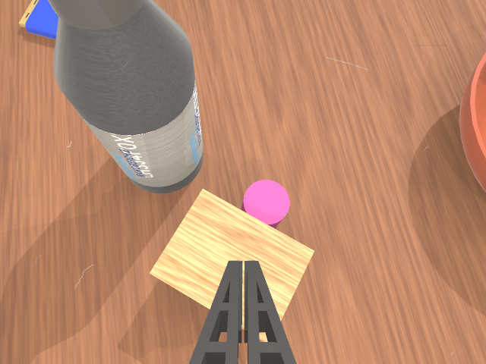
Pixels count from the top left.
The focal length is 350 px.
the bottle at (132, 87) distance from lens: 5.0 in.
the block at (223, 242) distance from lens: 7.2 in.
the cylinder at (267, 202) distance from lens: 8.0 in.
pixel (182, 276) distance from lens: 6.9 in.
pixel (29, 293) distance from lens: 8.2 in.
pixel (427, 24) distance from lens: 11.6 in.
